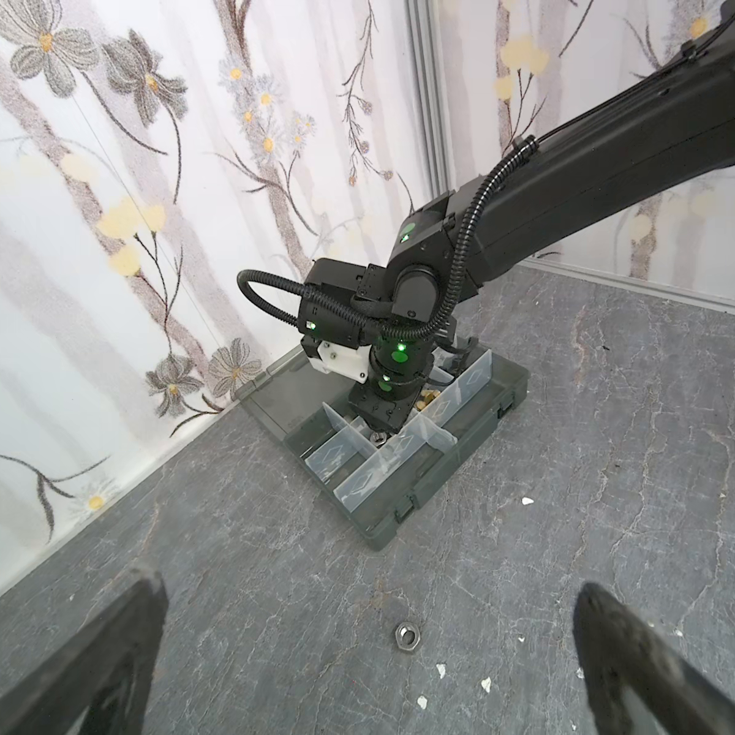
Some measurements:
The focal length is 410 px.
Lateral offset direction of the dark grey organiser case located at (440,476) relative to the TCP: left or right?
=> Right.
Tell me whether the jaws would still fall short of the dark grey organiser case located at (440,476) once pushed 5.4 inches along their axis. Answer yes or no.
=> Yes
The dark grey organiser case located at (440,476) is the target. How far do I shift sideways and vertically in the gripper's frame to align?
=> Right 3.7 inches, down 10.0 inches.
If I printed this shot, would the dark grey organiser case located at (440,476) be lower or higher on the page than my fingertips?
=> Higher.
